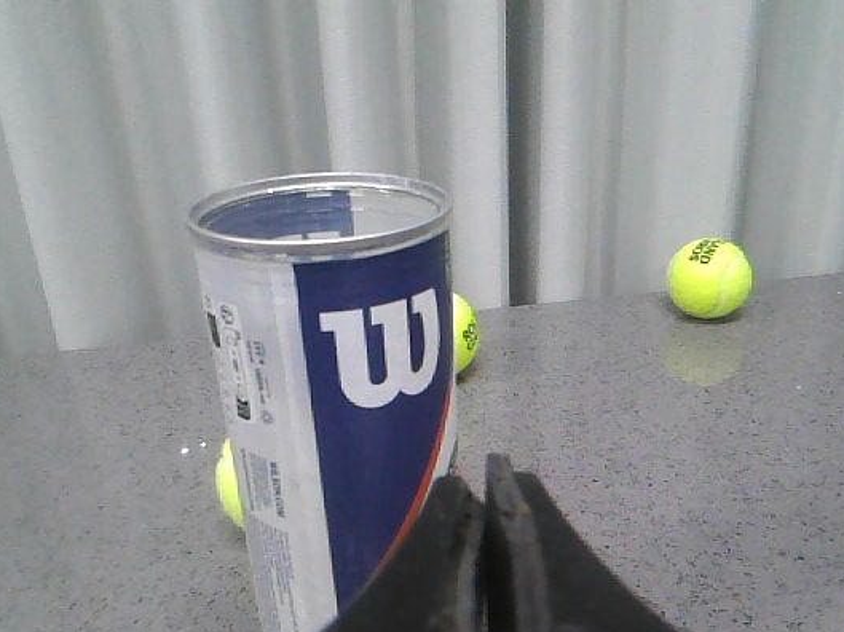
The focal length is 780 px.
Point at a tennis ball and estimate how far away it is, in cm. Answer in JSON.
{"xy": [709, 272], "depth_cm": 62.4}
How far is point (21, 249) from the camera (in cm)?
61.4
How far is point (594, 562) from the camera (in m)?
0.090
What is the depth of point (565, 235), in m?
0.685
